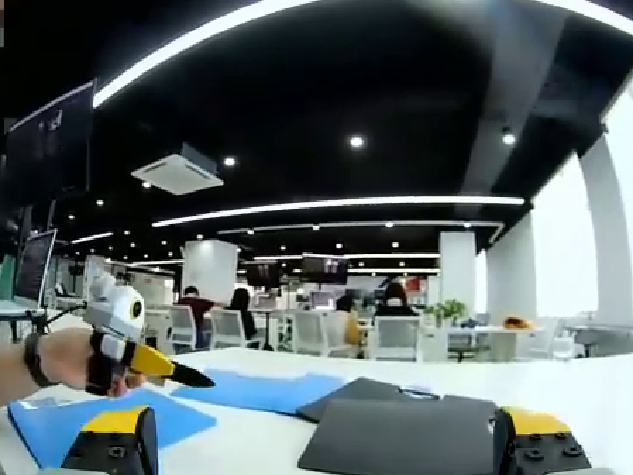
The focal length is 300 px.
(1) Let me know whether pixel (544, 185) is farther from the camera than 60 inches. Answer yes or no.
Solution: Yes.
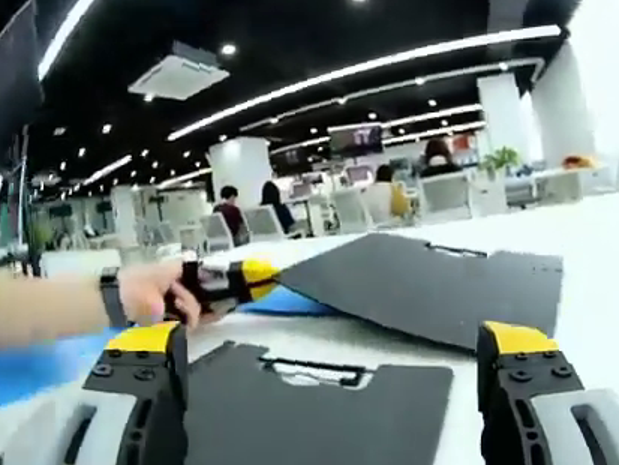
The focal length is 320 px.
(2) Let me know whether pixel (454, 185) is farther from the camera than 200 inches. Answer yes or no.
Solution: No.
